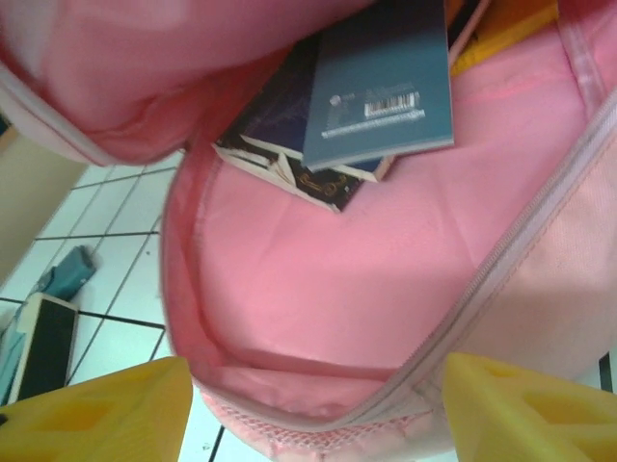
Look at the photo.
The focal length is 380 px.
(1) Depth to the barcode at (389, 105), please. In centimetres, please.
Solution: Estimated at 22.5 centimetres.
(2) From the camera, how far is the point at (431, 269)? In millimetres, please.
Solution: 199 millimetres or so.
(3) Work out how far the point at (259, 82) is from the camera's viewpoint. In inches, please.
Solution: That's 13.3 inches.
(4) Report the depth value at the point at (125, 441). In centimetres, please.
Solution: Close to 6.4 centimetres.
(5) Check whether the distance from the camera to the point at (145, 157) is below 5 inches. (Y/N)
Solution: N
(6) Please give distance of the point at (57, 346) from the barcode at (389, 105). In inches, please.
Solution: Estimated: 14.5 inches.
